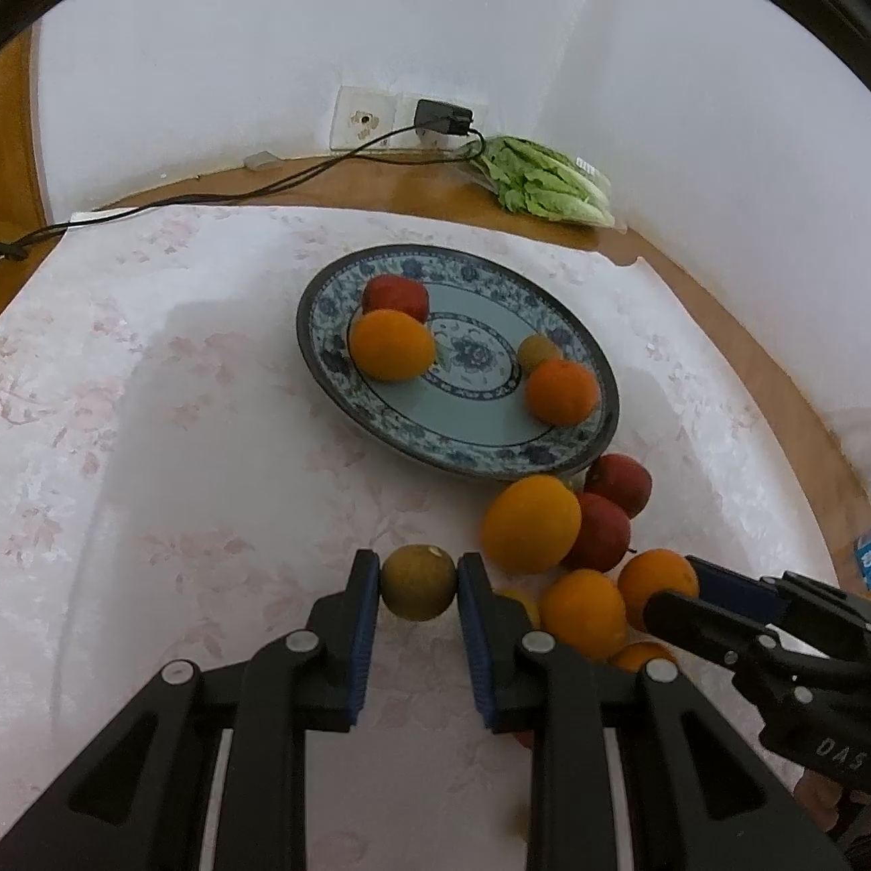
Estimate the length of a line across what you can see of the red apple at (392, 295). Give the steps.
True size: about 3.3 cm
Endpoints: (363, 291), (429, 302)
Size in the image = sqrt((429 - 363)^2 + (302 - 291)^2) = 67 px
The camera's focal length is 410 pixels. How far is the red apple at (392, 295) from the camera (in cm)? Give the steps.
Distance from the camera = focal length * true size / size in the image = 410 * 3.3 / 67 = 20.2 cm
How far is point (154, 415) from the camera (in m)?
0.153
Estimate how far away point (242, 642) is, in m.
0.117
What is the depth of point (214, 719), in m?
0.062
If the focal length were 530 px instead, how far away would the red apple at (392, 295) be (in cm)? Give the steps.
Distance from the camera = focal length * true size / size in the image = 530 * 3.3 / 67 = 26.1 cm
